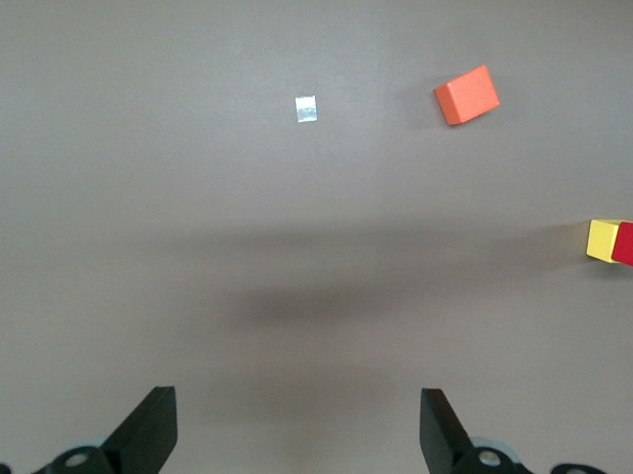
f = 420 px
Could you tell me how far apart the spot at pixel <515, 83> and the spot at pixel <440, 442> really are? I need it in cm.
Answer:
About 51.2 centimetres, straight-line.
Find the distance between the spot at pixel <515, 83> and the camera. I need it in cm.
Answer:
Close to 51.3 centimetres.
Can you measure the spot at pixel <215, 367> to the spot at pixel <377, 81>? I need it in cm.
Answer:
Around 44.0 centimetres, point to point.
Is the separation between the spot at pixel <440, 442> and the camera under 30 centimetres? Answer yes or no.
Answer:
Yes.
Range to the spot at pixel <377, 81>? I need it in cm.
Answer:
51.0 centimetres, roughly.
